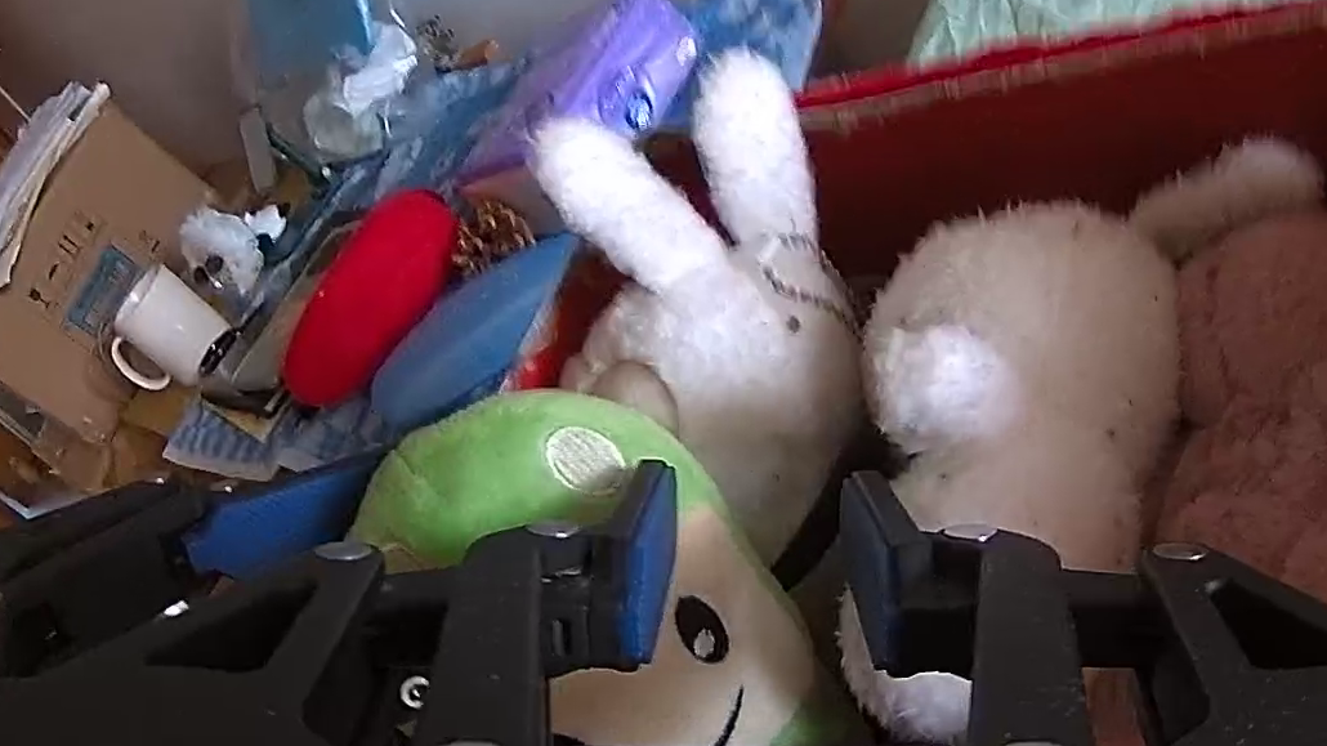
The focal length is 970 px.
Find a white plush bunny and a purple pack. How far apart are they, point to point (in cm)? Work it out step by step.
White plush bunny: pixel (735, 343), depth: about 20.3 cm
Purple pack: pixel (620, 65), depth: about 54.4 cm
Difference across the image: about 14.9 cm
Depth difference = 54.4 - 20.3 = 34.1 cm
Total distance = sqrt(difference across the image^2 + depth difference^2) = sqrt(14.9^2 + 34.1^2) = 37.2 cm
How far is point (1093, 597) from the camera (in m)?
0.09
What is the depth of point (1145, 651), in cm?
8.3
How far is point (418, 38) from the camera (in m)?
0.84
